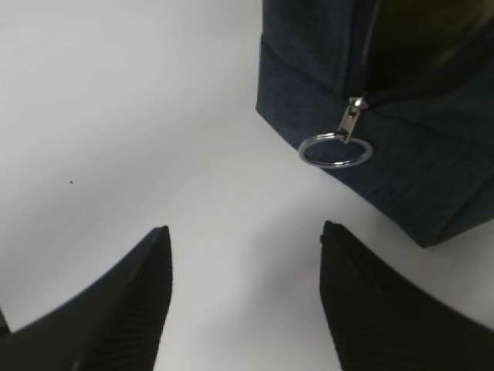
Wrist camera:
### Is the bag near (415, 131) still farther away than 2 inches along the line the tool tip is pointing?
No

### Left or right of the gripper: the bag near (415, 131)?
Right

